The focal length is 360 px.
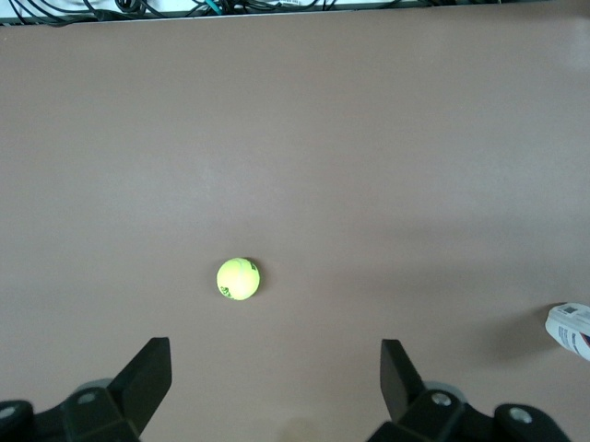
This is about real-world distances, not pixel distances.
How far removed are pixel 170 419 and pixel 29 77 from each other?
25.62 inches

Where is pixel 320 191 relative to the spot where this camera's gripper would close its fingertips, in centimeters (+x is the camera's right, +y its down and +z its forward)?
(4.8, -12.0, 44.1)

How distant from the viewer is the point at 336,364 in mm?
620

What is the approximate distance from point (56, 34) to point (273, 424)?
2.552 feet

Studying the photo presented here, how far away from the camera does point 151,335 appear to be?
0.63m

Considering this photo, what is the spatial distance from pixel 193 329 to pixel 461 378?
474 mm

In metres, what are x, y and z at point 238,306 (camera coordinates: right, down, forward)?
(-0.104, 0.141, 0.621)

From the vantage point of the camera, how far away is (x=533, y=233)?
59.5 cm

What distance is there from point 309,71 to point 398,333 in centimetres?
47.1

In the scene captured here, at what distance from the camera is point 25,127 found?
2.031 feet

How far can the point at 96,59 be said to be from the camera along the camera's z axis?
23.95 inches

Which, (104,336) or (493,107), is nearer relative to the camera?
(493,107)

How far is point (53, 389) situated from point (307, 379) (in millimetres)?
461

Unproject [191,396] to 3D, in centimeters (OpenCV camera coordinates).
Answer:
(-19.0, 30.7, 63.4)

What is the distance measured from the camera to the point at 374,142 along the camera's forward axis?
1.958ft

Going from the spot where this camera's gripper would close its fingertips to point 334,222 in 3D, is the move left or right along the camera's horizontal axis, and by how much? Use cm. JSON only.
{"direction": "right", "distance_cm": 7.2}

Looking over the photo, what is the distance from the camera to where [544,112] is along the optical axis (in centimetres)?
58.4

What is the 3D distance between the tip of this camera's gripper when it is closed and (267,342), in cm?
48.2

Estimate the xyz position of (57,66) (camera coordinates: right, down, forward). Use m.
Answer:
(-0.415, -0.274, 0.612)

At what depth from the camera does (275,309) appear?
61.9cm

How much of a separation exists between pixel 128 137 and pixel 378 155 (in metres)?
0.43

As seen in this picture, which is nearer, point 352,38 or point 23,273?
point 352,38

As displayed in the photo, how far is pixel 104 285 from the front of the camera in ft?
2.06

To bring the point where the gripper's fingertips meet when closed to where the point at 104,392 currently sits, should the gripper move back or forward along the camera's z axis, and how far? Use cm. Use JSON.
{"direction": "back", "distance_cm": 5.5}

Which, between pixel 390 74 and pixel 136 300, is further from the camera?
pixel 136 300
